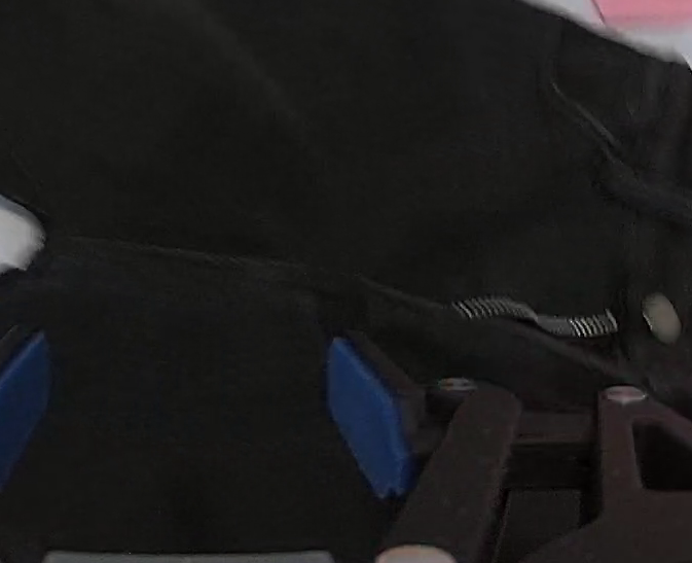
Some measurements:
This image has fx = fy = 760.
> Estimate depth: the spot at (x=655, y=307). I need it in centimetres.
30 centimeters.
> Estimate the camera's range to the spot at (x=220, y=485). I need it in centimetres.
23 centimeters.
> In this picture, how far from the camera is the spot at (x=638, y=408) in centimetres?
10 centimeters.
> How much distance separates the camera from the spot at (x=546, y=425) in centimetres?
10 centimeters.
